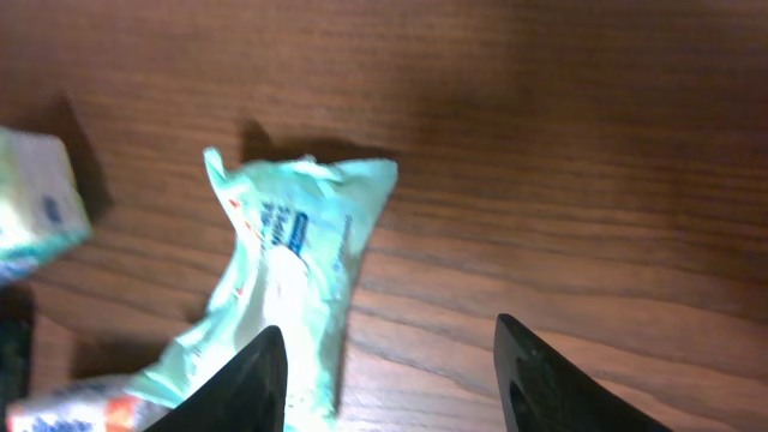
Viewed from the camera, which direction does the pale green wipes packet located at (43, 220) move if it trades places with the teal wipes pack located at (303, 204): right or left?
right
Where should a text box go to avoid covering the pale green wipes packet located at (43, 220), right or left?
right
